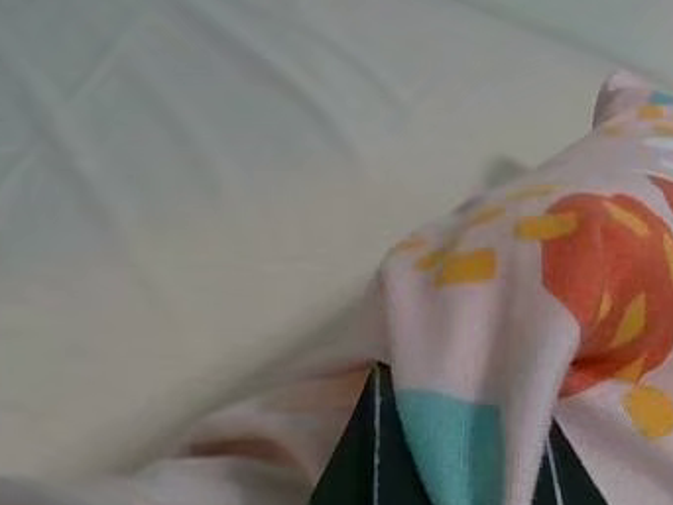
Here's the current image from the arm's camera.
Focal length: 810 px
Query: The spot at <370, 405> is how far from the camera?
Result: 87 mm.
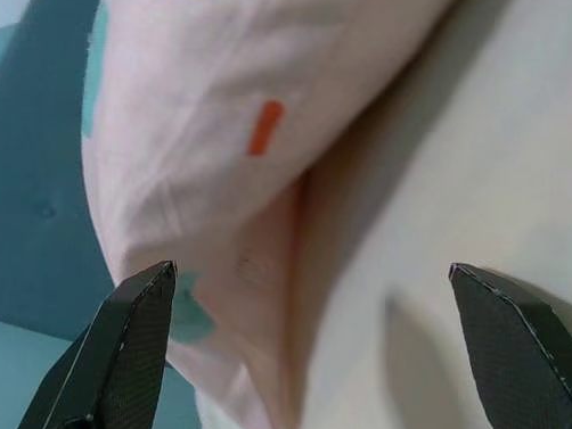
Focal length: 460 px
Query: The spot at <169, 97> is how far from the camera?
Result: 124 mm.
